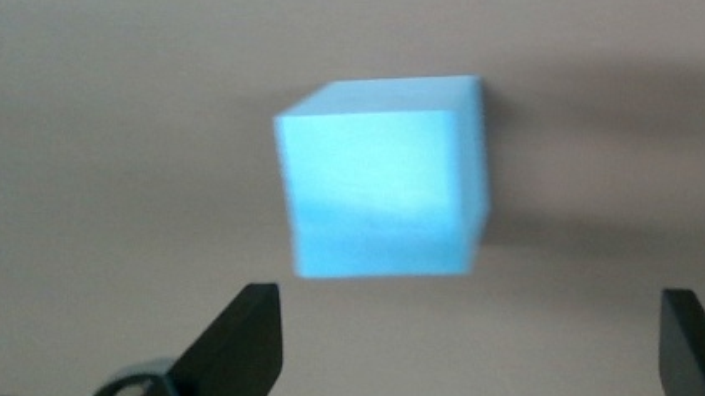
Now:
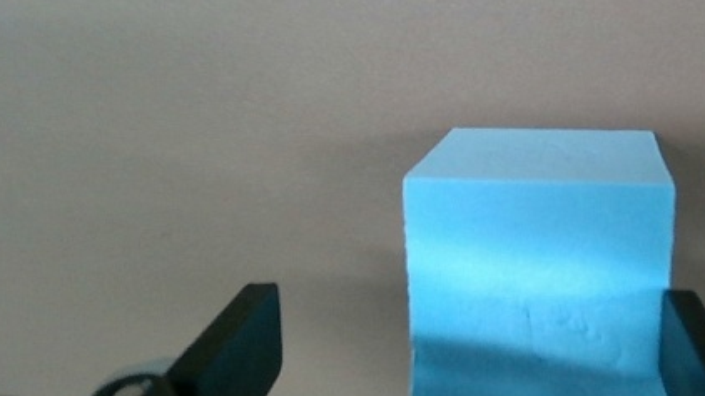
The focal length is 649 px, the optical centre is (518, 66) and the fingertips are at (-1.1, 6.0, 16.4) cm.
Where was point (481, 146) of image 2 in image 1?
[346, 93]
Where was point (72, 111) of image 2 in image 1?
[39, 81]
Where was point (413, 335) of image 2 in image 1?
[296, 221]
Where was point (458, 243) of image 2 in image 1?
[320, 161]
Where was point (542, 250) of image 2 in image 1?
[374, 160]
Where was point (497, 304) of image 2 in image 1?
[349, 198]
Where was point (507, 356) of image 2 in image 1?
[352, 231]
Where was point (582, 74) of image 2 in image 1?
[419, 36]
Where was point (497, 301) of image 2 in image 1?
[349, 196]
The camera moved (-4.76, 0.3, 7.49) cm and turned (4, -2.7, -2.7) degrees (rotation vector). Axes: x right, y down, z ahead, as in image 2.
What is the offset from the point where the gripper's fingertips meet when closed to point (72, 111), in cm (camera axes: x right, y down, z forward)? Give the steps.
In image 1: (39, 81)
Lens distortion: small, but the point shifts too little to triangulate reliably
Depth by eye ≈ 21.6 cm
Right of the camera ≈ -15.0 cm
Down from the camera ≈ 1.5 cm
From the fingertips = (right, down, depth) - fingertips = (-15.0, 1.5, 21.6) - (-1.1, 6.0, 16.4) = (-13.9, -4.5, 5.2) cm
Would the fingertips close on that exact spot? no
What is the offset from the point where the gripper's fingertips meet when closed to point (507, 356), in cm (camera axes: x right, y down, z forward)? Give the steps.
In image 1: (352, 231)
Lens distortion: small
Corrected for the turn = (352, 231) rotated by (-4, 2.7, 2.7) degrees = (373, 271)
Shift in x = 373 - 507 = -134 px
Pixels from centre = 373 - 518 = -145 px
Depth = (focal length × move right - pixels from centre × move ahead) / shift = (649 × (-4.76) - (-145) × 7.49) / (-134) = (-3089.24 - (-1086.05)) / (-134) = -2003.19 / (-134) = 14.9 cm
Right of the camera = (x - centre x) × depth / focal length = (507 - 518) × 14.9 / 649 = -0.3 cm
Down from the camera = (y - centre y) × depth / focal length = (356 - 66) × 14.9 / 649 = 6.7 cm
From the fingertips = (right, down, depth) - fingertips = (-0.3, 6.7, 14.9) - (-1.1, 6.0, 16.4) = (0.8, 0.7, -1.5) cm
Would the fingertips close on that exact spot? yes
